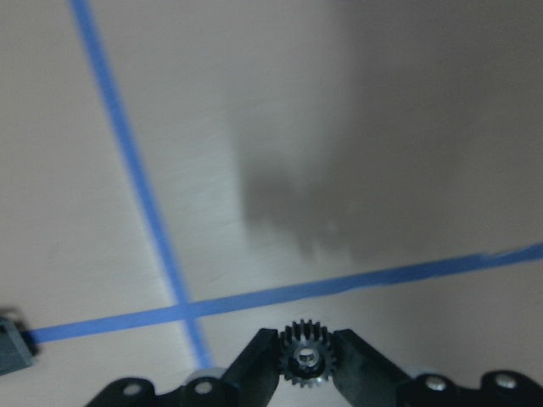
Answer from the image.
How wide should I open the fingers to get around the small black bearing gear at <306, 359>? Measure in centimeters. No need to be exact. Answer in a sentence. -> The breadth of the small black bearing gear at <306, 359> is about 2 centimeters.
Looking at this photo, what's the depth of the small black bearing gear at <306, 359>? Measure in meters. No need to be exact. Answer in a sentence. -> The distance from the camera to the small black bearing gear at <306, 359> is 0.14 meters.
